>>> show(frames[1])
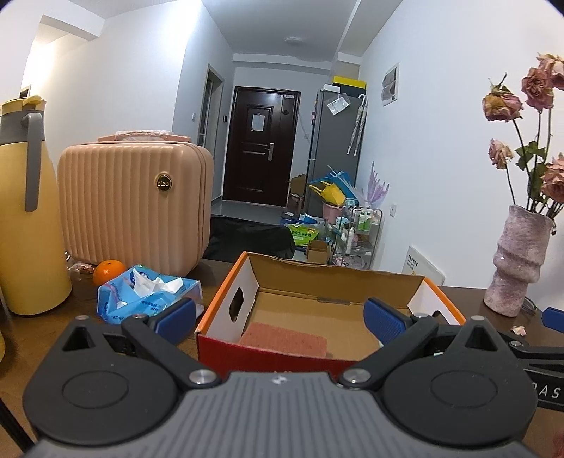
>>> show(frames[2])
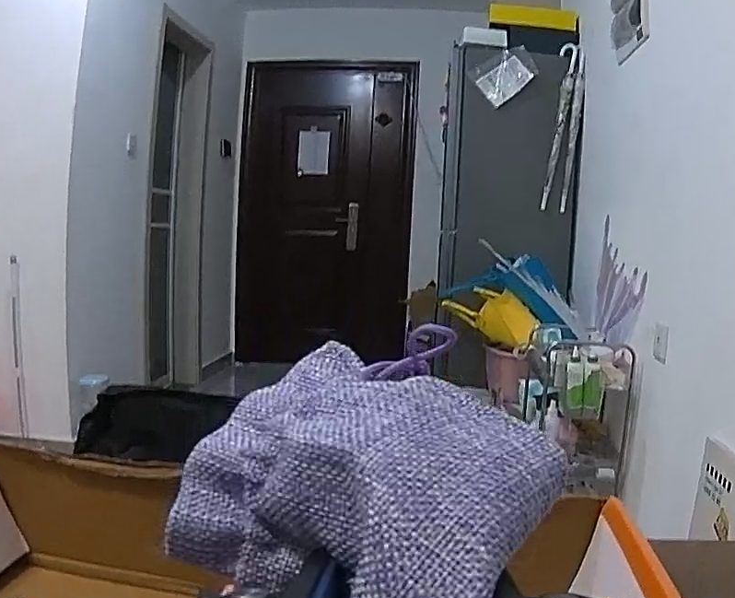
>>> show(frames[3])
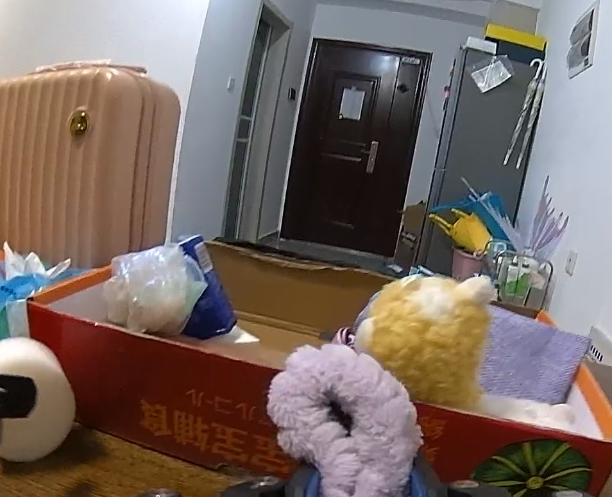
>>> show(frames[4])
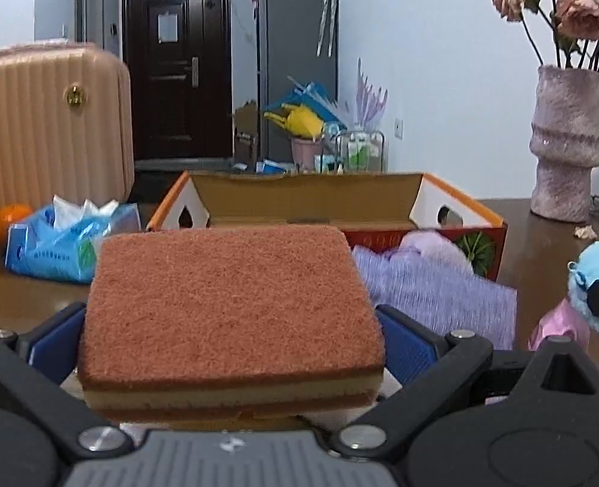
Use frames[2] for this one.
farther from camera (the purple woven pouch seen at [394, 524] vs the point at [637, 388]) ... point at [637, 388]
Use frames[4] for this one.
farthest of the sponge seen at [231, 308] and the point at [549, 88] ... point at [549, 88]
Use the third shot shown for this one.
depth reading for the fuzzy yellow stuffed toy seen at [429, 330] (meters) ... 0.18
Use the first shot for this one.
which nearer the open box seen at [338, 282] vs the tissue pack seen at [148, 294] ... tissue pack
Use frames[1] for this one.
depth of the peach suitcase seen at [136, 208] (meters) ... 0.38
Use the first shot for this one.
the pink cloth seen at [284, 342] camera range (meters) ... 0.28
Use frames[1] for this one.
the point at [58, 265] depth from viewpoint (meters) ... 0.29
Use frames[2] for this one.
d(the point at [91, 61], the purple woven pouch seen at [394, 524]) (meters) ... 2.88
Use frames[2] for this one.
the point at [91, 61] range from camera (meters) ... 2.55
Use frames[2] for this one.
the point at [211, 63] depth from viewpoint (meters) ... 3.92
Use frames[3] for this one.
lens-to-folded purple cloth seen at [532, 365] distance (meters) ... 0.26
